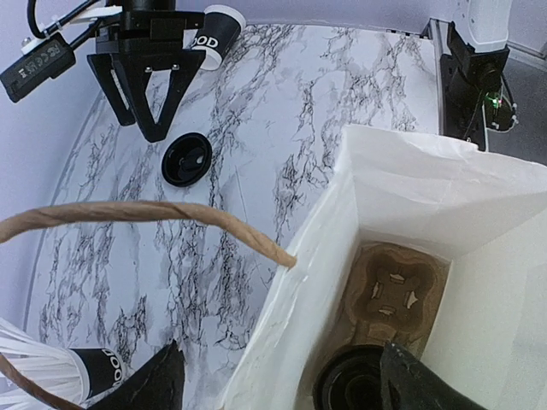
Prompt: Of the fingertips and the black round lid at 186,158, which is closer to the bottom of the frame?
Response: the fingertips

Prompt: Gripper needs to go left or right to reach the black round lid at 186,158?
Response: left

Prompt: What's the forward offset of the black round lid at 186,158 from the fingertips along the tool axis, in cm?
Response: 37.6

